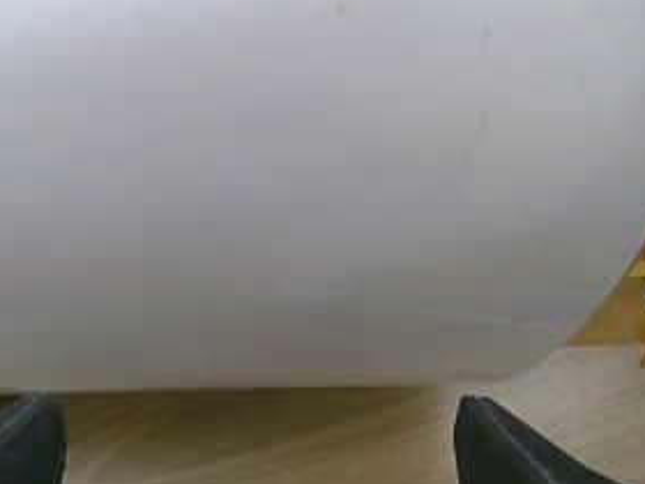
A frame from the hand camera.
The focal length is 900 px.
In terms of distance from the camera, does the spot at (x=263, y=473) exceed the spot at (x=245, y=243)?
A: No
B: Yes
B
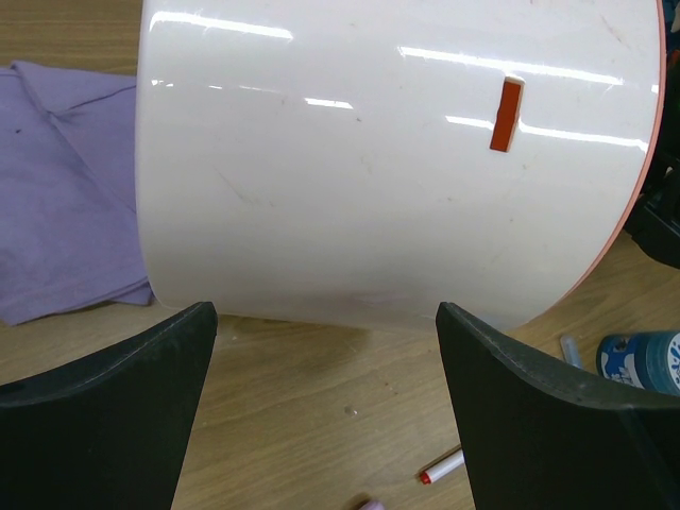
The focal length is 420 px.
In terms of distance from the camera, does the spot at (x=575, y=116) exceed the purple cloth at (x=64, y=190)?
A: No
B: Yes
A
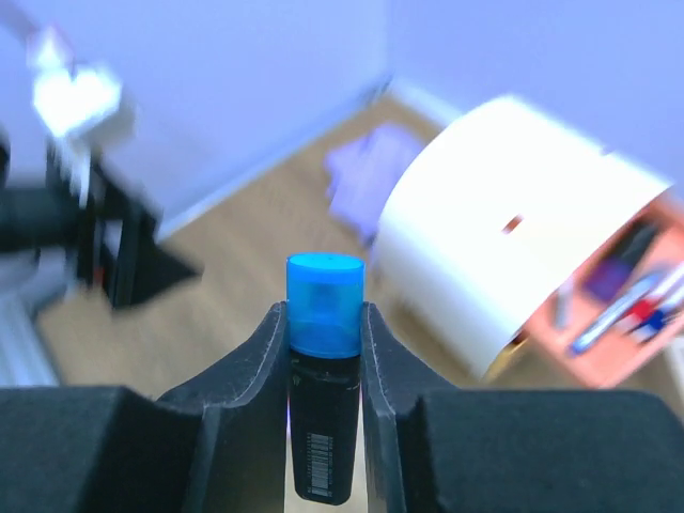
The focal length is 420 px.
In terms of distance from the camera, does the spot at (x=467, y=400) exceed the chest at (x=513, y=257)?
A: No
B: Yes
A
